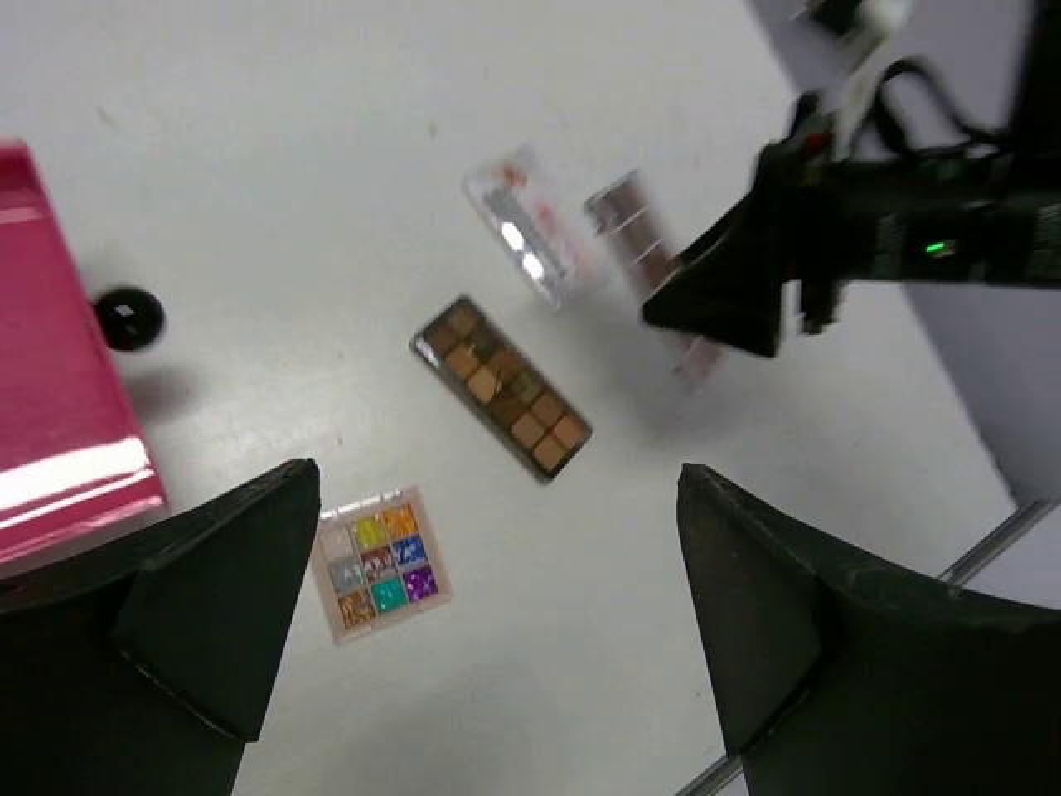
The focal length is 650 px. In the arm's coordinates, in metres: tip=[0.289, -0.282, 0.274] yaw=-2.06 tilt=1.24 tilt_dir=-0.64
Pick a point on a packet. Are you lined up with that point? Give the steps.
Packet: at (531, 226)
Spot straight below the gripper: (337, 565)
Gap right in the image: about 0.116 m
Gap up in the image: about 0.248 m
Image right, in the arm's axes = (cos(yaw), sin(yaw)) = (cos(-2.06), sin(-2.06)) = (-0.470, -0.883)
Image up, in the arm's axes = (-sin(yaw), cos(yaw)) = (0.883, -0.470)
Move = gap right * image right + gap up * image up = 0.116 * (-0.470, -0.883) + 0.248 * (0.883, -0.470) = (0.164, -0.219) m
Target = tip + move = (0.289, -0.282) + (0.164, -0.219) = (0.453, -0.501) m
Distance to move = sqrt(0.164^2 + (-0.219)^2) = 0.274 m
Lined up (within 0.02 m)? 0.274 >= 0.02, so no
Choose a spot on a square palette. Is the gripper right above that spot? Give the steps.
Square palette: at (378, 564)
Spot straight below the gripper: (337, 565)
Gap right in the image: about 0.023 m
Gap up in the image: about 0.001 m
Image right, in the arm's axes = (cos(yaw), sin(yaw)) = (cos(-2.06), sin(-2.06)) = (-0.470, -0.883)
Image up, in the arm's axes = (-sin(yaw), cos(yaw)) = (0.883, -0.470)
Move = gap right * image right + gap up * image up = 0.023 * (-0.470, -0.883) + 0.001 * (0.883, -0.470) = (-0.010, -0.021) m
Target = tip + move = (0.289, -0.282) + (-0.010, -0.021) = (0.279, -0.303) m
Distance to move = sqrt((-0.010)^2 + (-0.021)^2) = 0.023 m
Lined up (within 0.02 m)? 0.023 >= 0.02, so no
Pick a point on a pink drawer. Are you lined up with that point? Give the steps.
Pink drawer: at (58, 383)
Spot straight below the gripper: (337, 565)
Gap right in the image: about -0.135 m
Gap up in the image: about 0.067 m
Image right, in the arm's axes = (cos(yaw), sin(yaw)) = (cos(-2.06), sin(-2.06)) = (-0.470, -0.883)
Image up, in the arm's axes = (-sin(yaw), cos(yaw)) = (0.883, -0.470)
Move = gap right * image right + gap up * image up = -0.135 * (-0.470, -0.883) + 0.067 * (0.883, -0.470) = (0.123, 0.088) m
Target = tip + move = (0.289, -0.282) + (0.123, 0.088) = (0.412, -0.194) m
Distance to move = sqrt(0.123^2 + 0.088^2) = 0.151 m
Lined up (within 0.02 m)? 0.151 >= 0.02, so no
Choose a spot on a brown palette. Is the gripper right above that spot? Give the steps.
Brown palette: at (501, 388)
Spot straight below the gripper: (337, 565)
Gap right in the image: about 0.095 m
Gap up in the image: about 0.117 m
Image right, in the arm's axes = (cos(yaw), sin(yaw)) = (cos(-2.06), sin(-2.06)) = (-0.470, -0.883)
Image up, in the arm's axes = (-sin(yaw), cos(yaw)) = (0.883, -0.470)
Move = gap right * image right + gap up * image up = 0.095 * (-0.470, -0.883) + 0.117 * (0.883, -0.470) = (0.059, -0.139) m
Target = tip + move = (0.289, -0.282) + (0.059, -0.139) = (0.348, -0.421) m
Distance to move = sqrt(0.059^2 + (-0.139)^2) = 0.151 m
Lined up (within 0.02 m)? 0.151 >= 0.02, so no
